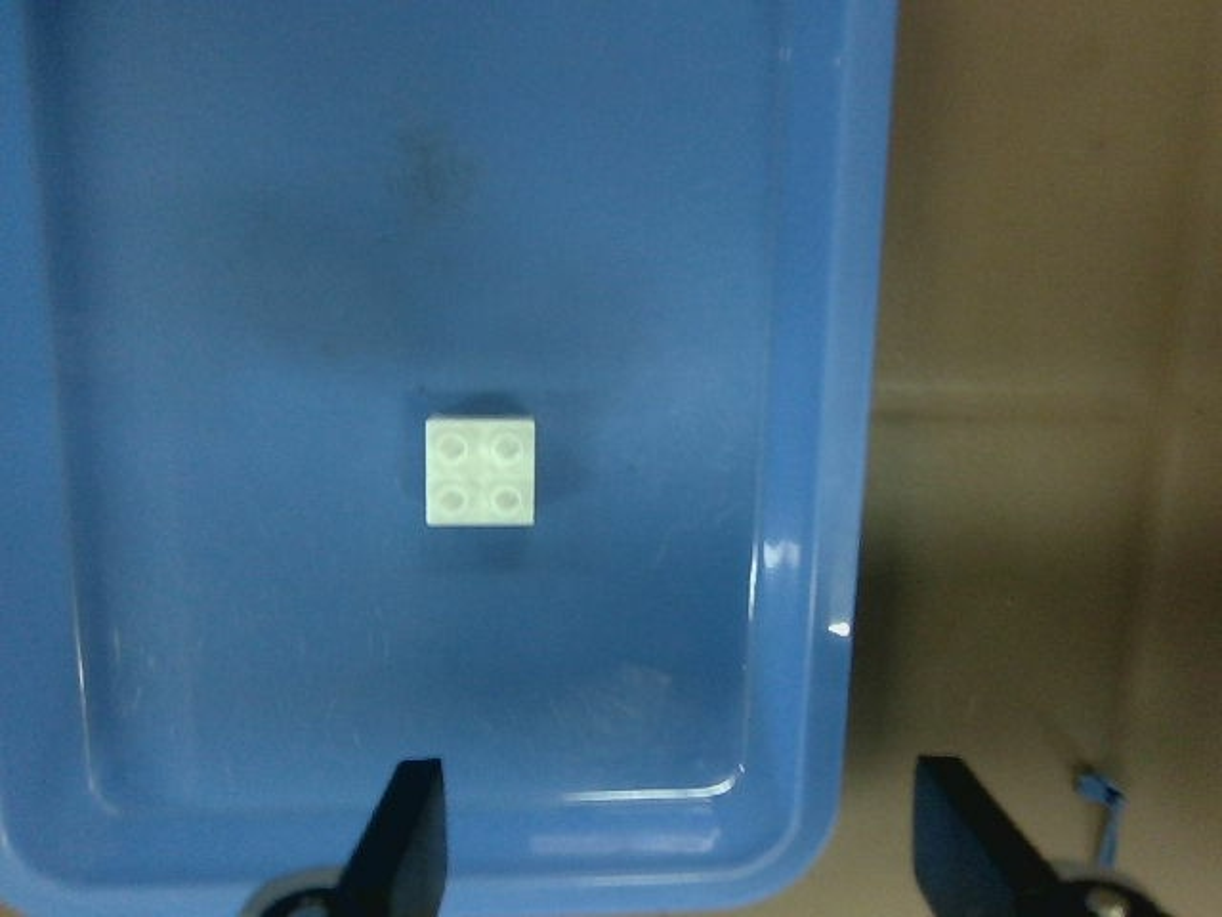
Depth to the blue tray, please.
Options: 0.265 metres | 0.124 metres
0.265 metres
the block how wide
Options: 0.031 metres | 0.016 metres
0.031 metres
The block is how far from the camera?
Options: 0.129 metres | 0.261 metres | 0.064 metres
0.261 metres
